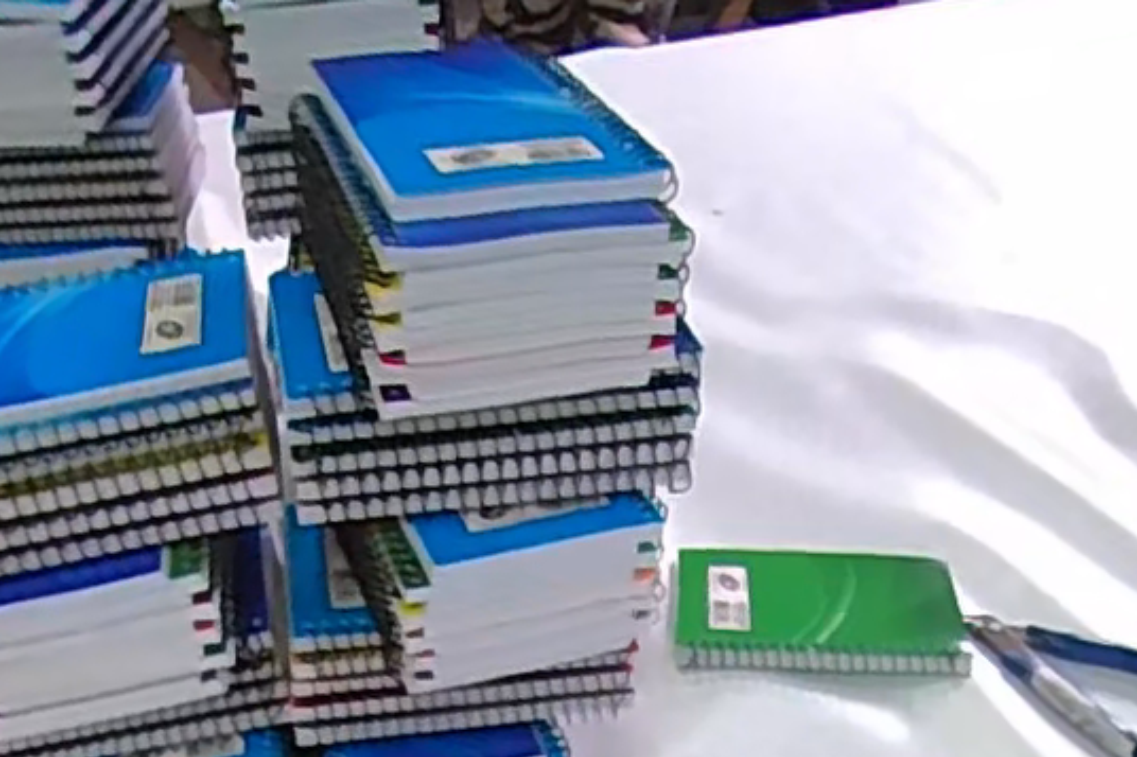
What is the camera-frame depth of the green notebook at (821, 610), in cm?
61.5
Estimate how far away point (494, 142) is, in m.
0.398
